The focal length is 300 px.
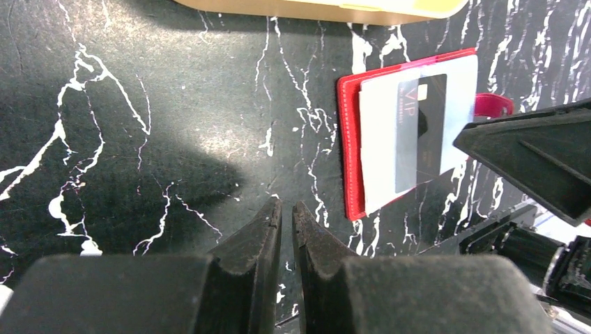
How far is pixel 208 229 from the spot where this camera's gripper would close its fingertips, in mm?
47

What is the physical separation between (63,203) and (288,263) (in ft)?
0.43

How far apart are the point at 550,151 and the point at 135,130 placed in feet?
0.74

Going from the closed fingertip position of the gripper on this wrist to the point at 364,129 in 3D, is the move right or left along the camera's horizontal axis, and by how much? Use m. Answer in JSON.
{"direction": "right", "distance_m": 0.052}

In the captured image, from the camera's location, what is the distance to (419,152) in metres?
0.24

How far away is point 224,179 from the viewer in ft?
0.53

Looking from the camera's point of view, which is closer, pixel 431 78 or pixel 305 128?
pixel 305 128

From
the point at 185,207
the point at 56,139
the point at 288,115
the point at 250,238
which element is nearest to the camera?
the point at 250,238

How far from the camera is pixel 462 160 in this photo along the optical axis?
0.936 ft

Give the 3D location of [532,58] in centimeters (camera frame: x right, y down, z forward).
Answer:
(26.8, -12.4, 33.0)

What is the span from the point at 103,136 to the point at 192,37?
5.8 cm

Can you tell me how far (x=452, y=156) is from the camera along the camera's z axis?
26.8 centimetres

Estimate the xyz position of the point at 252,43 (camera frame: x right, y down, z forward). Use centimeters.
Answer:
(-1.9, -6.4, 15.2)

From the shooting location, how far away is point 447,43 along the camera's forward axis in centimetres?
23.9

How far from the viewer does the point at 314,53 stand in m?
0.17

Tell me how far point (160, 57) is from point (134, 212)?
0.237 ft

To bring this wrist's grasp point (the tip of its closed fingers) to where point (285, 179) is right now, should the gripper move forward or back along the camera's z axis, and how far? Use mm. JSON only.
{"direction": "forward", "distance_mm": 35}

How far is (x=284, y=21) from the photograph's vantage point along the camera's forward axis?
158mm

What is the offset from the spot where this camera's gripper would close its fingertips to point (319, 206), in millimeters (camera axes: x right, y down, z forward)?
(23, 7, 57)

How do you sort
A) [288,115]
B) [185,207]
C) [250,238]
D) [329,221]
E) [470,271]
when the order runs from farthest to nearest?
1. [329,221]
2. [288,115]
3. [185,207]
4. [250,238]
5. [470,271]

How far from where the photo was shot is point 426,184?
0.27 m

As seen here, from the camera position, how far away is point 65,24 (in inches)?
4.36

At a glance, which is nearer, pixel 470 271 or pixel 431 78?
pixel 470 271

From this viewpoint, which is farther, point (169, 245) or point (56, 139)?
point (169, 245)

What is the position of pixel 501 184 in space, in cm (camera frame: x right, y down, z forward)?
(26.2, 1.8, 36.9)

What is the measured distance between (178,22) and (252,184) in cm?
8.8

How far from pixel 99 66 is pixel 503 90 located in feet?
1.18
